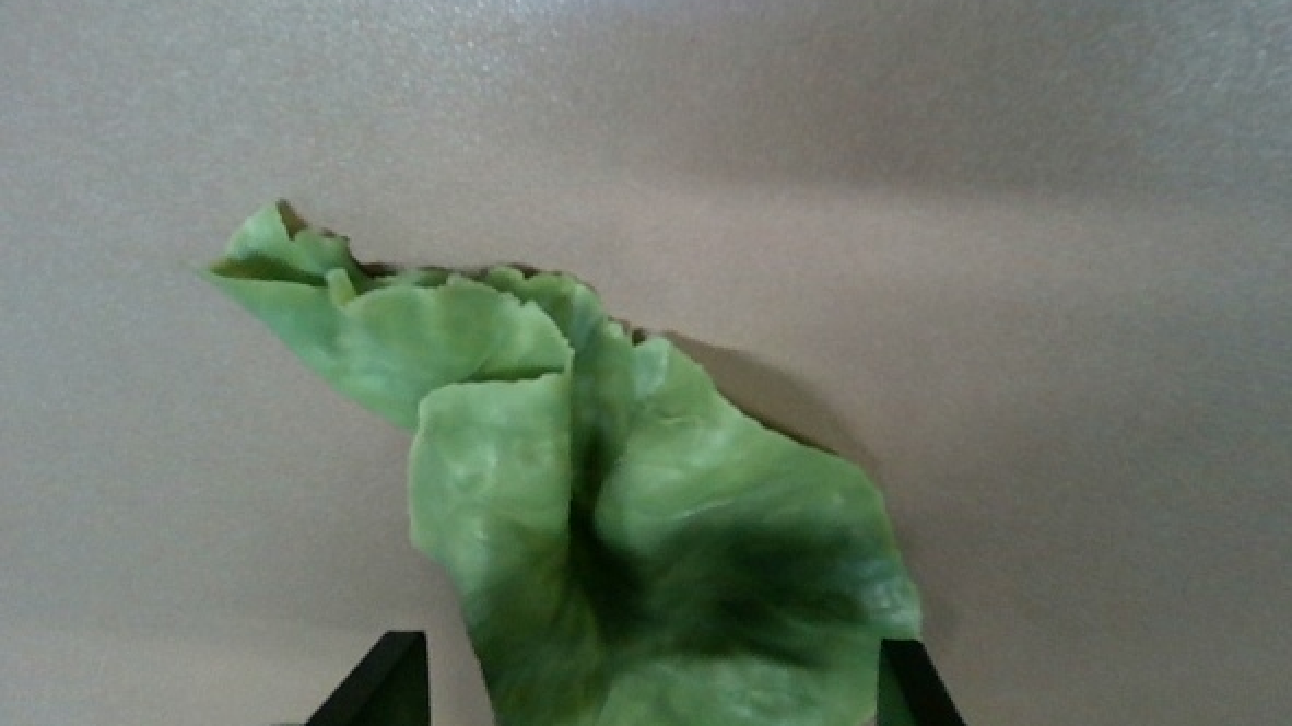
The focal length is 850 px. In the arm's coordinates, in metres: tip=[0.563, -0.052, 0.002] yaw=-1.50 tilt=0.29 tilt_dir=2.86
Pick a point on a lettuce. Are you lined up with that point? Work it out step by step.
Lettuce: at (613, 576)
Where the gripper would land: (653, 686)
Error right in the image ≈ -0.005 m
Error up in the image ≈ 0.028 m
Image right, in the arm's axes = (cos(yaw), sin(yaw)) = (cos(-1.50), sin(-1.50)) = (0.071, -0.997)
Image up, in the arm's axes = (-sin(yaw), cos(yaw)) = (0.997, 0.071)
Move = error right · image right + error up · image up = -0.005 · (0.071, -0.997) + 0.028 · (0.997, 0.071) = (0.028, 0.007) m
New position = tip + move = (0.563, -0.052) + (0.028, 0.007) = (0.591, -0.045) m
Distance to move = √(0.028² + 0.007²) = 0.029 m
Lined up (within 0.02 m)? 0.029 ≥ 0.02, so no
